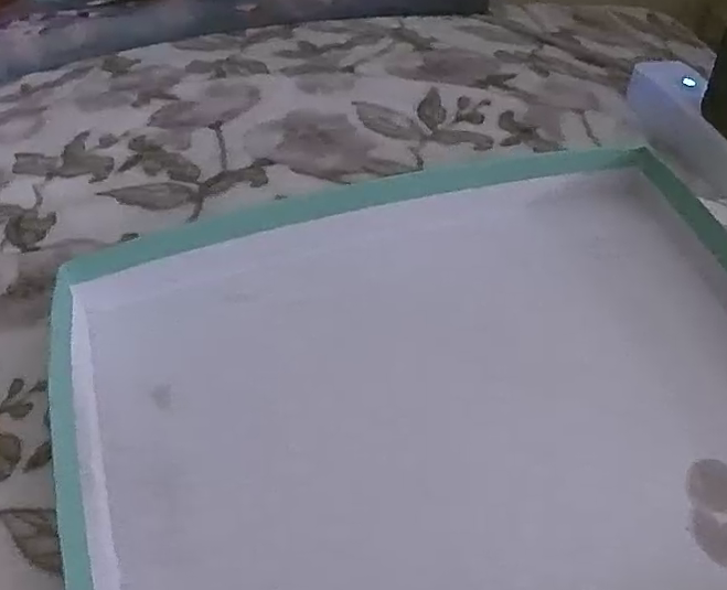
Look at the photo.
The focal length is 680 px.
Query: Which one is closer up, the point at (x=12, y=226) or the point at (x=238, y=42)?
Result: The point at (x=12, y=226)
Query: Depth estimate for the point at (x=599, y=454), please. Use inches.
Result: Approximately 9 inches
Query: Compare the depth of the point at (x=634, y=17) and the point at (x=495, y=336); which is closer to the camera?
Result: The point at (x=495, y=336)
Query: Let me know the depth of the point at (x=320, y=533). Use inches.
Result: Approximately 9 inches
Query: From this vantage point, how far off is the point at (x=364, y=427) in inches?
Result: Approximately 10 inches
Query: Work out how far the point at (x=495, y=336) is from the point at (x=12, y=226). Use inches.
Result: Approximately 10 inches
